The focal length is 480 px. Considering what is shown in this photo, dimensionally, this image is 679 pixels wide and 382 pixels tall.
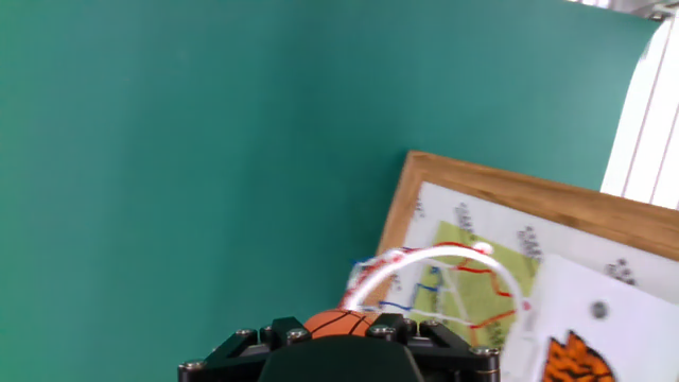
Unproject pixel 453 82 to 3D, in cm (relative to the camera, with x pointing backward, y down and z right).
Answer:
(-52.8, -12.7, 12.1)

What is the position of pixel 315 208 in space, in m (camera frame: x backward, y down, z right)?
(-0.531, 0.012, -0.031)

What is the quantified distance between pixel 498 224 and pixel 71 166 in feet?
1.407

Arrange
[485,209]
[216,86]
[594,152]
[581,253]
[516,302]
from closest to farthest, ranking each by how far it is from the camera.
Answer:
1. [581,253]
2. [516,302]
3. [485,209]
4. [216,86]
5. [594,152]

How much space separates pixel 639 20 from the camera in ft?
1.766

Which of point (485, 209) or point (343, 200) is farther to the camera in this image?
point (343, 200)

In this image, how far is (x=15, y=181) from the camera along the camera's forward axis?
0.500m

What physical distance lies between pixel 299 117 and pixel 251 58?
0.254ft

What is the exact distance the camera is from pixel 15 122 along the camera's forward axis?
0.492 meters

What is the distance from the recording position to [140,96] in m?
0.499

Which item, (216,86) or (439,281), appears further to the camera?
(216,86)

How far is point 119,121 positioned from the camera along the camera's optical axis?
1.643 ft

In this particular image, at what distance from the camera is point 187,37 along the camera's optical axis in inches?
19.51

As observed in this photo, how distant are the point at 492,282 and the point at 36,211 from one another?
46.2 centimetres

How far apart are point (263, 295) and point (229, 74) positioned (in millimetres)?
243

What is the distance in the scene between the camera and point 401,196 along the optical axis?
520mm

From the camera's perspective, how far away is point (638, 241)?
0.291 metres

